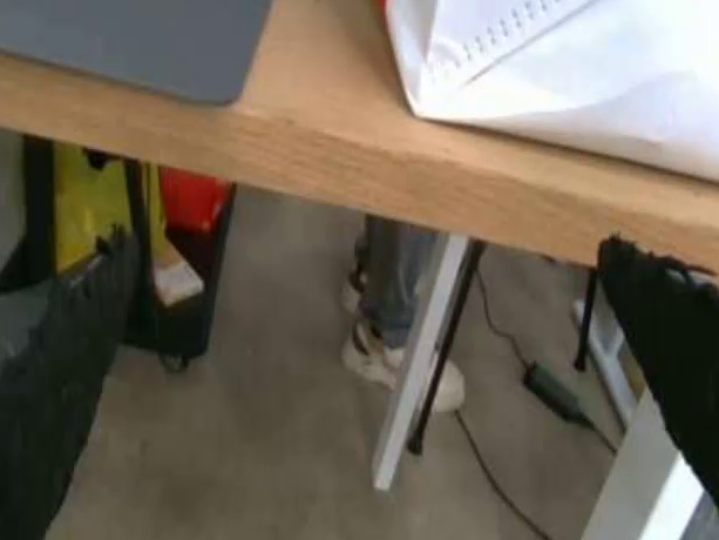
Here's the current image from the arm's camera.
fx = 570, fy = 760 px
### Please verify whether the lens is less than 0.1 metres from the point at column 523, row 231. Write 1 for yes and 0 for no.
0

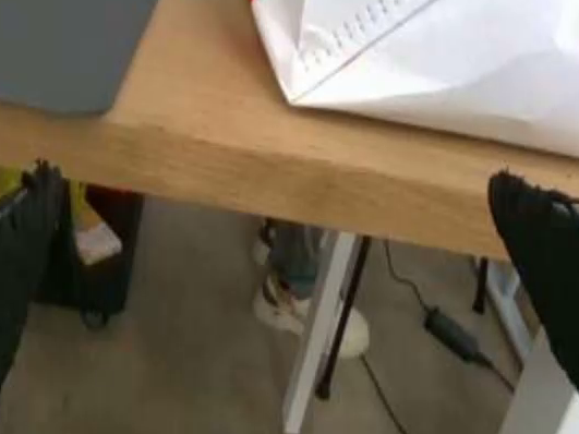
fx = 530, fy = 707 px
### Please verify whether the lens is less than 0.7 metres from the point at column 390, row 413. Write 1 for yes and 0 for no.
0

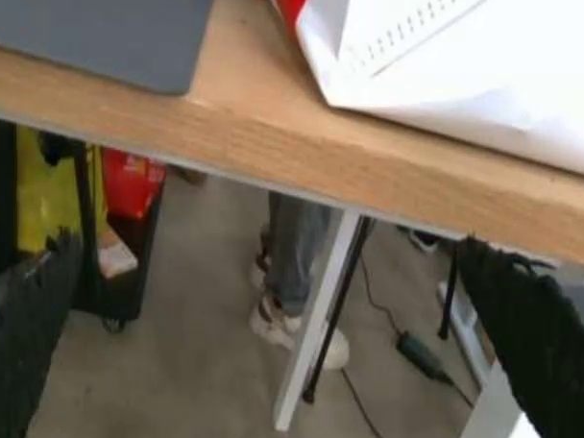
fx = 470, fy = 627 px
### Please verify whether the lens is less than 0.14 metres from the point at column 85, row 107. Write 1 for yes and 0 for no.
0

